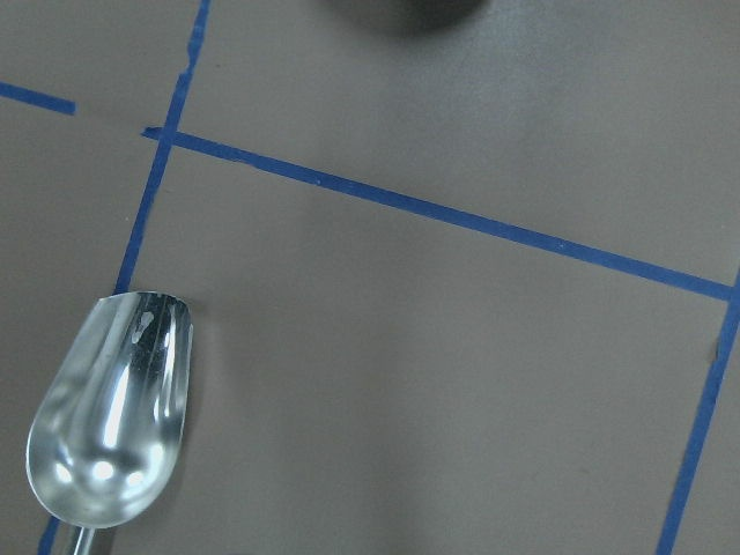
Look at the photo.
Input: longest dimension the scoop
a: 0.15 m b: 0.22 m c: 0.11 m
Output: a
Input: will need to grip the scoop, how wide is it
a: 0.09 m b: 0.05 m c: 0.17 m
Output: a
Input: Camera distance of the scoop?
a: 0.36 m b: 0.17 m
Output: a
